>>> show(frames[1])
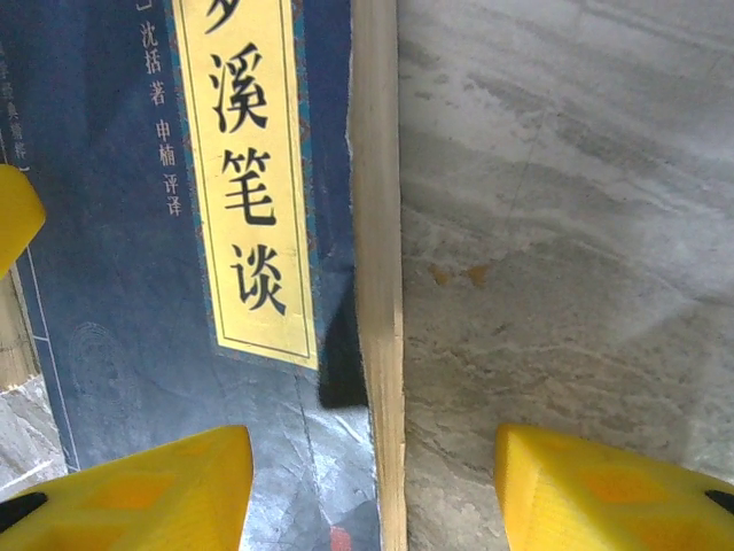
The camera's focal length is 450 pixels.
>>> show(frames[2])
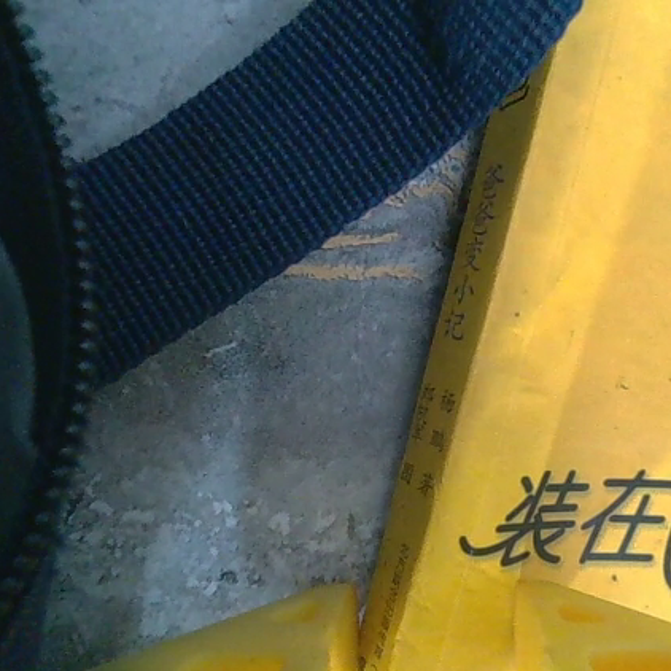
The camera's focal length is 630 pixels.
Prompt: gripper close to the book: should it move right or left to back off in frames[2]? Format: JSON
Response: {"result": "left"}

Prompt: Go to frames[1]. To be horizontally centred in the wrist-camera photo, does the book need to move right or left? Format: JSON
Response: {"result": "right"}

